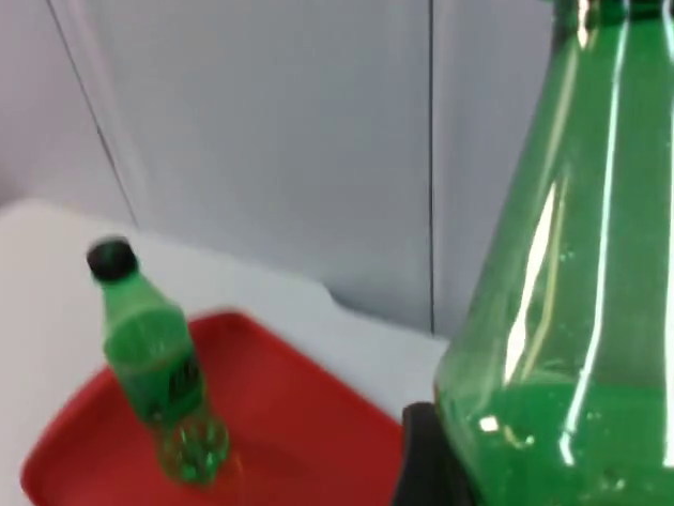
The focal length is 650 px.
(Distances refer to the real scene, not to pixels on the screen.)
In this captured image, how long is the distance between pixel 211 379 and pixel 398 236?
233 mm

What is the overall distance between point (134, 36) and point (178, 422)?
1.204ft

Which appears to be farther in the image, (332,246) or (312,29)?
(332,246)

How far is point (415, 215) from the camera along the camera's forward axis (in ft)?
1.995

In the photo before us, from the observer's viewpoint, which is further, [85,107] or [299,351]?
[85,107]

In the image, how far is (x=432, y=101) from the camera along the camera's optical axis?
522 mm

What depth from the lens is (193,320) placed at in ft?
2.224

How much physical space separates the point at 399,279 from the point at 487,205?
0.146 meters

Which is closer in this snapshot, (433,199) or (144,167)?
(433,199)

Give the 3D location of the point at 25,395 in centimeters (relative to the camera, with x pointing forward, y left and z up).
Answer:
(66.2, 31.6, -14.4)

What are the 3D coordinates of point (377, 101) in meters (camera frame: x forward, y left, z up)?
(0.546, -0.033, 0.126)

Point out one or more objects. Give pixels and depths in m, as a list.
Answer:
- tray [306, 447]: 0.576 m

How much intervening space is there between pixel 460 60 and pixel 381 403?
1.021ft

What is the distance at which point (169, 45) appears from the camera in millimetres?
617

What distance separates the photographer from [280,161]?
644mm

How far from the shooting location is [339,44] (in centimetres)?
52.8

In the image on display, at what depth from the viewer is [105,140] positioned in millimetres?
754

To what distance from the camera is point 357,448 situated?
1.867 feet
